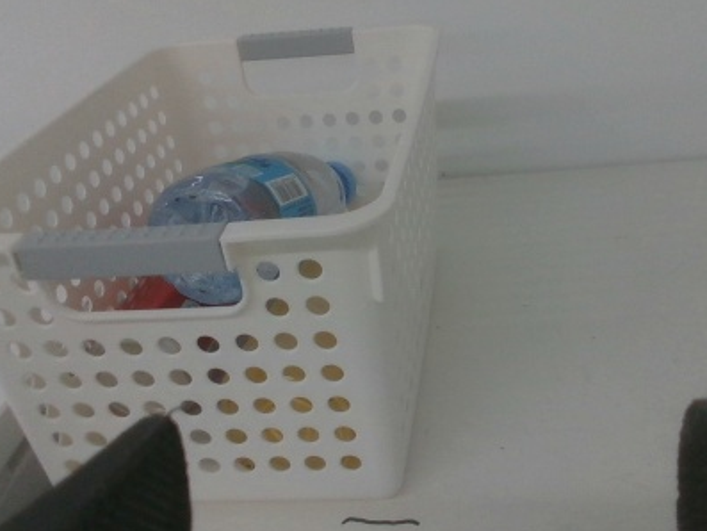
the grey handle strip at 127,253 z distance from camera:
27 cm
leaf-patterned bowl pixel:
not in frame
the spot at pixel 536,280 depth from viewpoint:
48 cm
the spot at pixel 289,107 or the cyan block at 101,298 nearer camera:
no cyan block visible
